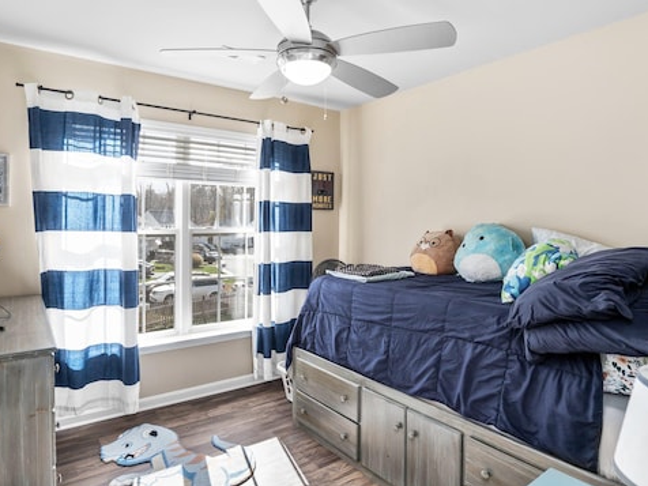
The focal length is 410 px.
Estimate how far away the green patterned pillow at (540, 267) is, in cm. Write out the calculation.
Endpoints: (500, 297), (574, 247)
Real size ≈ 40.3 cm
Apparent size = √((574 - 500)² + (297 - 247)²) = 89 px
Distance = focal length × real size / apparent size = 410 × 40.3 / 89 = 185.7 cm
